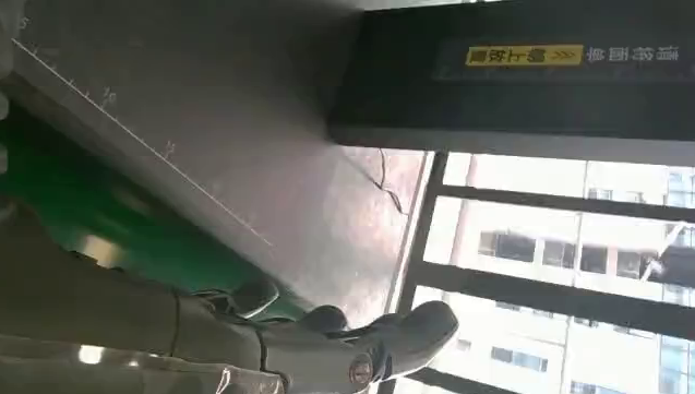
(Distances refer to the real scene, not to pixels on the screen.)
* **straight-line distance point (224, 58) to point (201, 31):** 0.026 m.
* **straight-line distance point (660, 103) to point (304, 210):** 0.285 m.
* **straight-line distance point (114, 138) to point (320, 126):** 0.225 m.
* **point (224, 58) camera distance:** 0.299 m.
